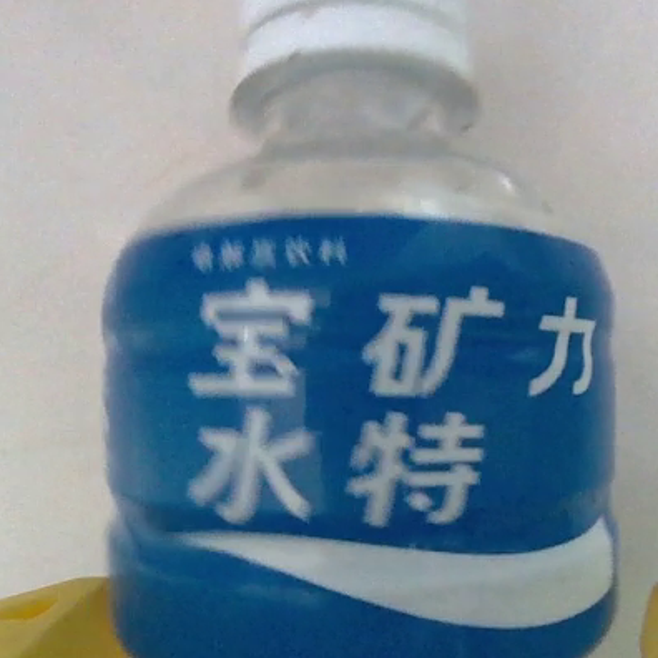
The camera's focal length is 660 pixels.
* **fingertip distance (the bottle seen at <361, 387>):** 43 mm
